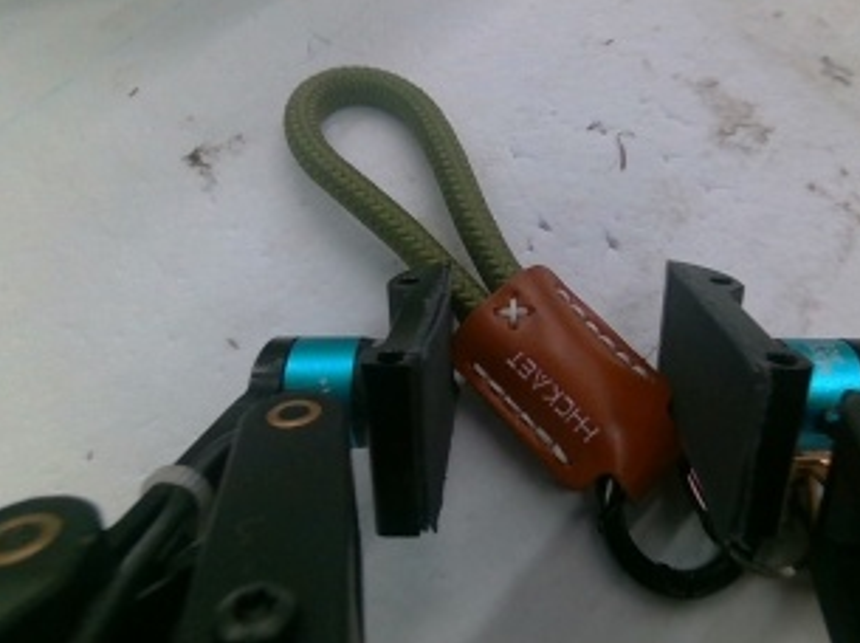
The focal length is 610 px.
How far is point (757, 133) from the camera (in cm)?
13.6
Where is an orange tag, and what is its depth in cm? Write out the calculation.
Position in the image: (576, 393)
Opposite edges: (484, 302), (659, 477)
Apparent size = √((659 - 484)² + (477 - 302)²) = 247 px
Actual size ≈ 3.7 cm
Depth = focal length · actual size / apparent size = 610 · 3.7 / 247 = 9.1 cm
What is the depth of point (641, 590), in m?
0.098
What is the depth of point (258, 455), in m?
0.062
